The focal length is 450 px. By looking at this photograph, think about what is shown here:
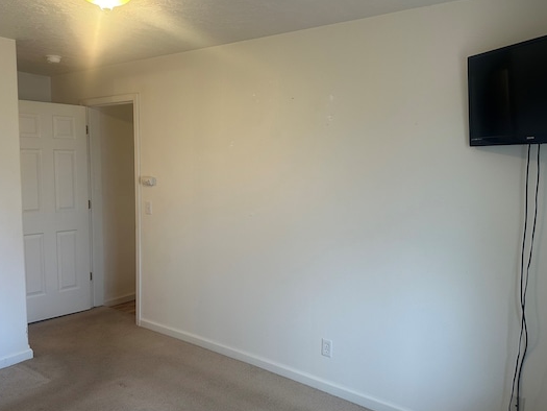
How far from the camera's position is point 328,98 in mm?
2781

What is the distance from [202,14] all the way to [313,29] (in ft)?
2.29

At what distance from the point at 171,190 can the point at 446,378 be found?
237 centimetres

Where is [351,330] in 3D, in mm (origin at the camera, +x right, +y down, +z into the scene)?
(481, 770, 2782)

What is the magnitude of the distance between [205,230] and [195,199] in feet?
0.84

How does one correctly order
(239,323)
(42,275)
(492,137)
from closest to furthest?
(492,137), (239,323), (42,275)

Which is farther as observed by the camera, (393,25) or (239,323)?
(239,323)

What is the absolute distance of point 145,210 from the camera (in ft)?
12.6

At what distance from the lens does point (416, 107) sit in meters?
2.48

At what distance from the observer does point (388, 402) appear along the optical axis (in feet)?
8.76

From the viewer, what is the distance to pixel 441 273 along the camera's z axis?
2.45m

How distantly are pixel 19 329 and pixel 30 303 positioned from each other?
789 mm

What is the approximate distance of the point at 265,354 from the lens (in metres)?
3.20

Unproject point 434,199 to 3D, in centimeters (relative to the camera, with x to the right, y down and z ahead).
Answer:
(86, -3, 245)

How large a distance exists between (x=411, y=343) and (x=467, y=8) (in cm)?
180

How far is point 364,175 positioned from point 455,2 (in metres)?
1.00

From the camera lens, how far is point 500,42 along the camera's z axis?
223cm

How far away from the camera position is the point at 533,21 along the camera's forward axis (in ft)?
7.08

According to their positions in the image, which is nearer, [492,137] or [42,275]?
[492,137]

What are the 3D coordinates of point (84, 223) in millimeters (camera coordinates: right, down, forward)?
(-1846, 178, 4296)

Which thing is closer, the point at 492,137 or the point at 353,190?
the point at 492,137

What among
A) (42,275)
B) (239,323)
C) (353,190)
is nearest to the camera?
(353,190)

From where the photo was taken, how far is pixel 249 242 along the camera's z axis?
3.20 meters
